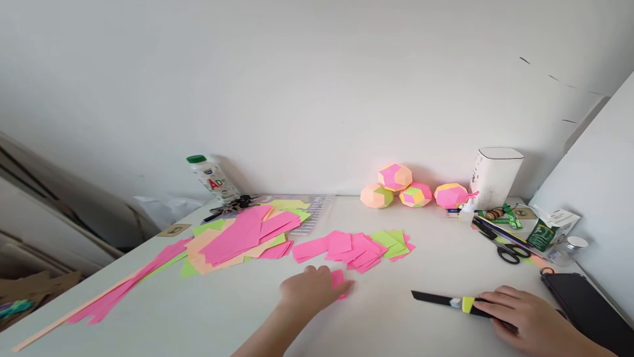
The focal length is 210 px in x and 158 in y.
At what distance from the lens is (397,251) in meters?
0.421

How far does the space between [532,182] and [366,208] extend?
1.591 ft

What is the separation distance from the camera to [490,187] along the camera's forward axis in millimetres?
409

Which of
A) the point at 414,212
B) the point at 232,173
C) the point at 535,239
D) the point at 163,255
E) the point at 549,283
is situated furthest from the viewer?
the point at 232,173

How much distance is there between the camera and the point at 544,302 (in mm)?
183

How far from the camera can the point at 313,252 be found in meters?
0.497

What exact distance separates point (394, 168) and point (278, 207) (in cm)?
39.5

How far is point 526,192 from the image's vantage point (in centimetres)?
44.7

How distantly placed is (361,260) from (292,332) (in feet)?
0.631

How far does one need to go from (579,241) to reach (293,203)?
71.4cm

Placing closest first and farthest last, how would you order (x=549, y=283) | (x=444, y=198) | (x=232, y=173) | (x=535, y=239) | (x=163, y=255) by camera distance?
(x=549, y=283)
(x=535, y=239)
(x=444, y=198)
(x=163, y=255)
(x=232, y=173)

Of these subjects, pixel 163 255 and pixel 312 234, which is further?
pixel 163 255

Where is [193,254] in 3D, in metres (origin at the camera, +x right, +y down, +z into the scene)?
(-0.268, 0.237, 0.609)

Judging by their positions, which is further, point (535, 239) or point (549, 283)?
point (535, 239)

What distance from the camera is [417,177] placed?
21.98 inches

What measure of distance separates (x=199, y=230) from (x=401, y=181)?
567 millimetres

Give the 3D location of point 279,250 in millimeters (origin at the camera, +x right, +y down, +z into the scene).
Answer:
(-82, 223, 540)

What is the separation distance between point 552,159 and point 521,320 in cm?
49.1

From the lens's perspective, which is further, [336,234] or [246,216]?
[246,216]

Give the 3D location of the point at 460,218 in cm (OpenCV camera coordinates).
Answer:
(33.2, 12.5, 42.0)

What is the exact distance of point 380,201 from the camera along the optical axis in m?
0.546

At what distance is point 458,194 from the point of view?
1.489 feet

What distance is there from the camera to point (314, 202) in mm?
705
